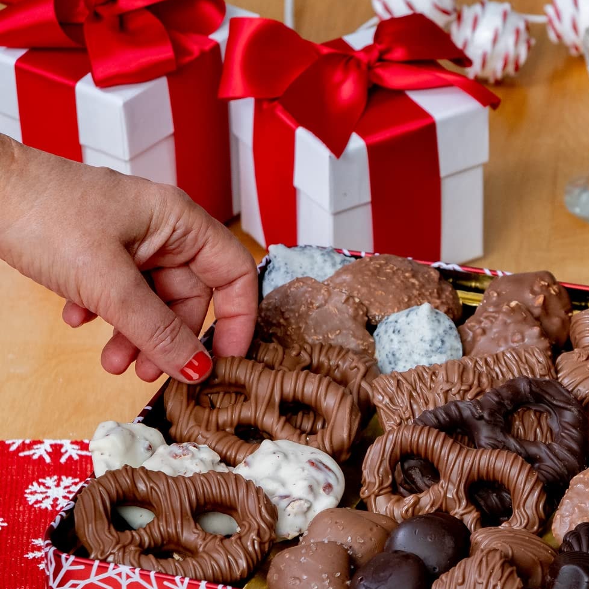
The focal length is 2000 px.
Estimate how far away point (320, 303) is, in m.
0.776
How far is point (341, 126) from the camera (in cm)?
85.9
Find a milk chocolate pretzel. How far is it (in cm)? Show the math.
Location: (178, 523)
Edges: (75, 512), (274, 532)
Size in the image = sqrt((274 - 75)^2 + (532 - 512)^2) = 200 px
Real size ≈ 6.8 cm
Depth = focal length * real size / size in the image = 2000 * 6.8 / 200 = 68.0 cm
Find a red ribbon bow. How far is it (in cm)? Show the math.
Location: (339, 72)
Edges: (222, 77), (491, 91)
Size in the image = sqrt((491 - 222)^2 + (91 - 77)^2) = 269 px
Real size ≈ 11.8 cm
Depth = focal length * real size / size in the image = 2000 * 11.8 / 269 = 87.7 cm
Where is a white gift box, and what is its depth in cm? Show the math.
Location: (350, 178)
Edges: (240, 185), (482, 171)
Size in the image = sqrt((482 - 240)^2 + (185 - 171)^2) = 242 px
Real size ≈ 10.7 cm
Depth = focal length * real size / size in the image = 2000 * 10.7 / 242 = 88.4 cm
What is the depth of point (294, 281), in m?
0.782
